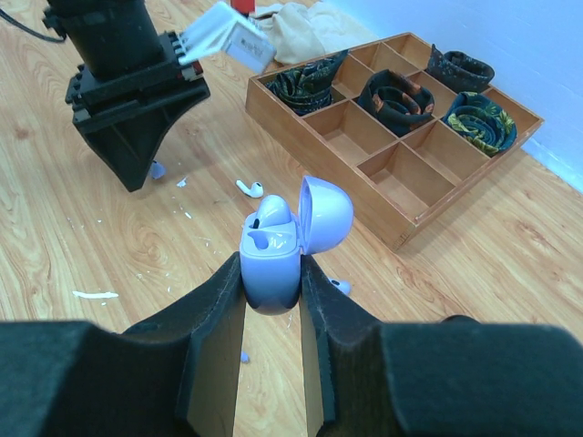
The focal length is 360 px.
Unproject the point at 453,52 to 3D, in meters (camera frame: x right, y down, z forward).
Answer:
(0.255, -0.254, 0.544)

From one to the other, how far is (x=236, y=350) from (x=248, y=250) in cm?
3.2

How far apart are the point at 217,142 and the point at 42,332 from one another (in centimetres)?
39.8

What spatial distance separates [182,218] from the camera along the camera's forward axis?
34.3 cm

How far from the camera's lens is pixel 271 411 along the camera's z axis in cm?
25.8

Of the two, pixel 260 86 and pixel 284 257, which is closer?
pixel 284 257

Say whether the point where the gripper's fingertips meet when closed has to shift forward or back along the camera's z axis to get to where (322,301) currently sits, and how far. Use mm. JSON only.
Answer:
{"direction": "back", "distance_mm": 55}

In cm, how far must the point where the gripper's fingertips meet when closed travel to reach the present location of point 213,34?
19.3

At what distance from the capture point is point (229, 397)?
100 mm

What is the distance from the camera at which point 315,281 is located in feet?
0.363

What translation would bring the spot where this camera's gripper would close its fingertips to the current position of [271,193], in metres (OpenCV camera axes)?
(-0.012, -0.044, 0.235)

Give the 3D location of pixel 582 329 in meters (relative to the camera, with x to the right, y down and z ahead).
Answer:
(0.300, 0.116, 0.359)

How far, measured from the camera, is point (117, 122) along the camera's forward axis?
0.269 meters

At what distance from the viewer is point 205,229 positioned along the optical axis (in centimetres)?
34.0

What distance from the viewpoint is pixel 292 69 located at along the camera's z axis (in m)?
0.414

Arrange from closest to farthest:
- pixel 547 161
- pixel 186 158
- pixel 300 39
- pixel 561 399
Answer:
pixel 561 399, pixel 186 158, pixel 300 39, pixel 547 161

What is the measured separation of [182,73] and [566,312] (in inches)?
17.14

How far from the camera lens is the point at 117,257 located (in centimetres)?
30.5

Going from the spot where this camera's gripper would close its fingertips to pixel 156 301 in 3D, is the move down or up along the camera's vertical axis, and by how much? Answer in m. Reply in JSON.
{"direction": "down", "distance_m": 0.051}

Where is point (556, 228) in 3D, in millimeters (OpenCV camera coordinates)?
(339, 16, 445)

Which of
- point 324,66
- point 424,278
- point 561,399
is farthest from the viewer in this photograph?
point 324,66

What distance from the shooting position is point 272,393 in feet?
0.869

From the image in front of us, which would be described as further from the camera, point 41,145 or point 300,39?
point 300,39

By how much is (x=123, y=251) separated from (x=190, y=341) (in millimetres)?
278

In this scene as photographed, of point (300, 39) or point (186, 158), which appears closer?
point (186, 158)

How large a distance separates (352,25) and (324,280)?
64.1 centimetres

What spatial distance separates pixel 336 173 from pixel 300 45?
9.19 inches
